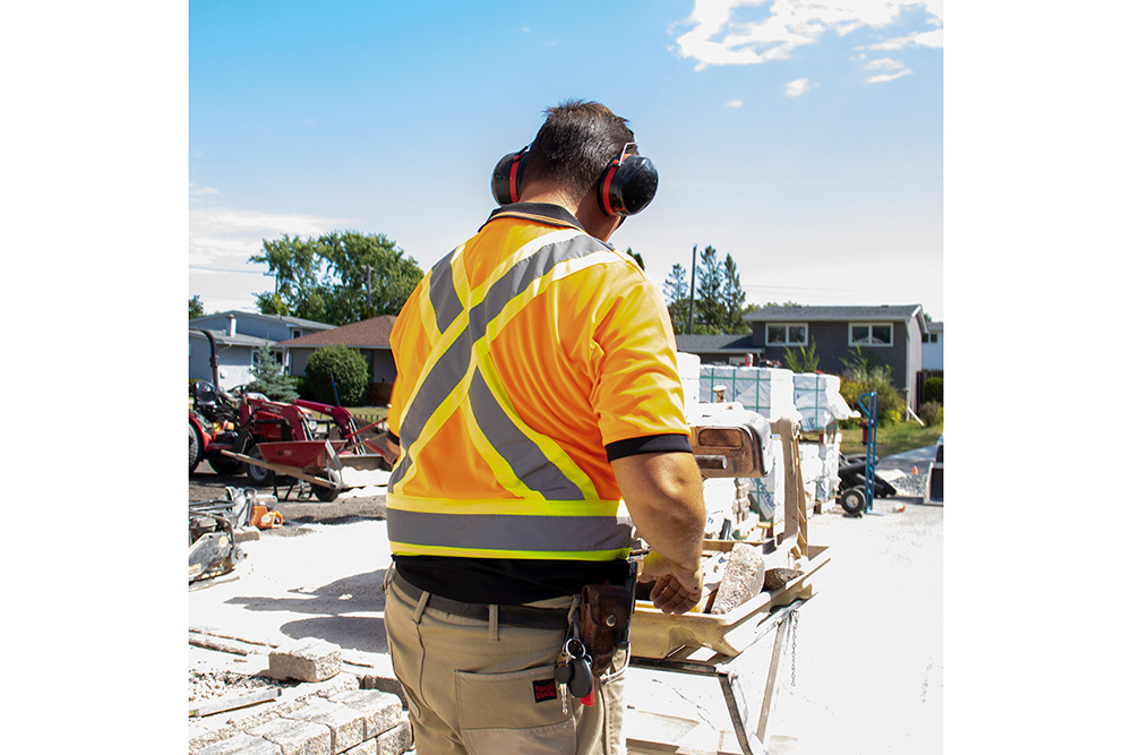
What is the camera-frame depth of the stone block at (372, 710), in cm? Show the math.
Opposite edges: (331, 699), (399, 699)
Physical span across the line of sight ≈ 31.6 cm
Span in the image = 399 − 331 = 68 px
Focal length ≈ 860 px
Depth = focal length × physical span / span in the image = 860 × 31.6 / 68 = 399.6 cm
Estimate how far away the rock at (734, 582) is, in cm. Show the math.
Opposite edges: (748, 544), (724, 613)
Physical span across the line of sight ≈ 26.3 cm
Span in the image = √((748 − 724)² + (613 − 544)²) = 73 px
Depth = focal length × physical span / span in the image = 860 × 26.3 / 73 = 309.8 cm
